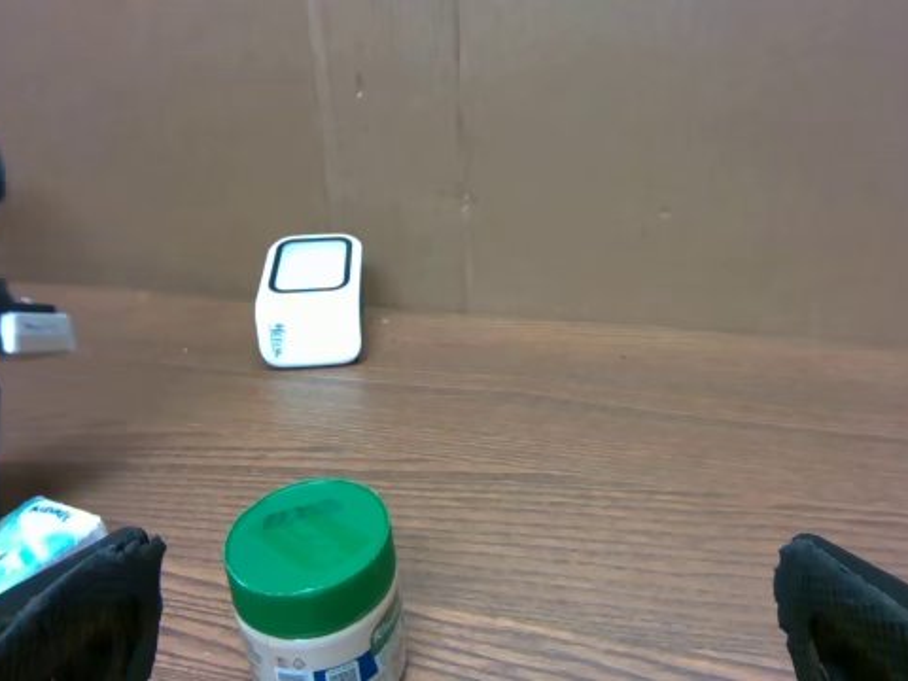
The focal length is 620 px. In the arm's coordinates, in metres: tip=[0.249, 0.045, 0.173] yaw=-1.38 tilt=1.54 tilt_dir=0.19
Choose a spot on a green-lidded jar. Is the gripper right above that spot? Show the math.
Green-lidded jar: at (311, 558)
Spot straight below the gripper: below the picture
Error right in the picture ≈ -0.069 m
Error up in the picture ≈ 0.102 m
Picture right, in the arm's axes = (cos(yaw), sin(yaw)) = (cos(-1.38), sin(-1.38)) = (0.190, -0.982)
Picture up, in the arm's axes = (-sin(yaw), cos(yaw)) = (0.982, 0.190)
Move = error right * picture right + error up * picture up = -0.069 * (0.190, -0.982) + 0.102 * (0.982, 0.190) = (0.087, 0.087) m
Goal = tip + move = (0.249, 0.045) + (0.087, 0.087) = (0.336, 0.132) m
Distance to move = sqrt(0.087^2 + 0.087^2) = 0.123 m
Lined up (within 0.02 m)? 0.123 >= 0.02, so no
